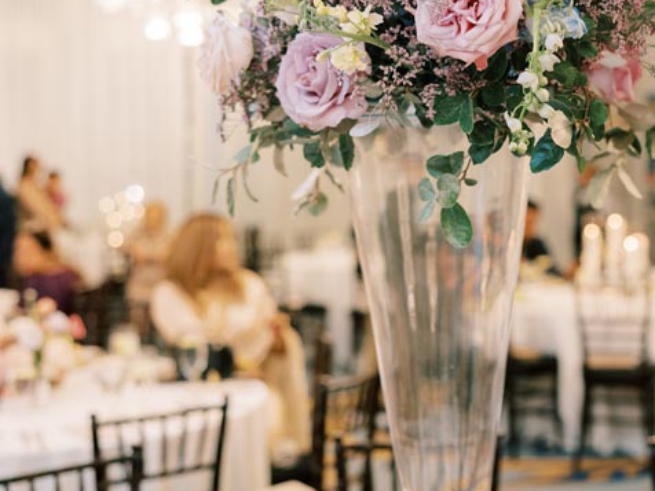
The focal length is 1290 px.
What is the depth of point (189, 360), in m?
4.793
